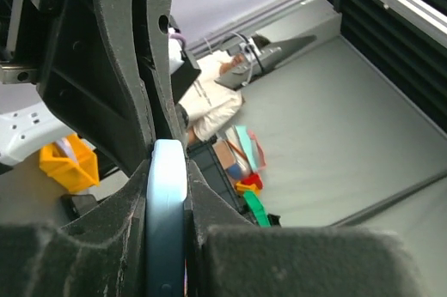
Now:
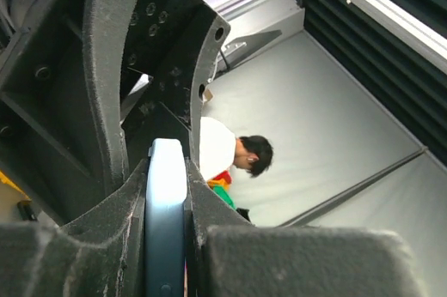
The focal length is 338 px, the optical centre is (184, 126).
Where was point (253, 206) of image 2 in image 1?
[284, 213]
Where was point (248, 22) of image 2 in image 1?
[283, 28]
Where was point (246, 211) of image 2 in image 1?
[277, 218]
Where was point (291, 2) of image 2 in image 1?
[328, 7]
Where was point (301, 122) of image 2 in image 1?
[335, 129]
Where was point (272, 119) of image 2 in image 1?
[305, 126]
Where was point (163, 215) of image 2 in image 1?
moved
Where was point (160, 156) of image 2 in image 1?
moved
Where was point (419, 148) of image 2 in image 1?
out of view
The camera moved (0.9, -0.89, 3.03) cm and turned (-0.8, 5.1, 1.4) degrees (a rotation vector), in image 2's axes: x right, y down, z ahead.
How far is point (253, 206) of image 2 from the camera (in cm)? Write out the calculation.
Same point in image 1: (284, 213)
Lens distortion: small
Without the rotation = (284, 213) rotated by (0.8, -5.1, -1.4) degrees = (254, 204)
Parallax in y = 204 - 206 = -2 px, too small to triangulate
Depth by eye ≈ 244.2 cm
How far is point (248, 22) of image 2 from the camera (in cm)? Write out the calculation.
Same point in image 1: (283, 28)
Lens distortion: small
Without the rotation = (283, 28) rotated by (0.8, -5.1, -1.4) degrees = (249, 23)
Parallax in x = 249 - 248 = 1 px, too small to triangulate
Depth by eye ≈ 298.0 cm
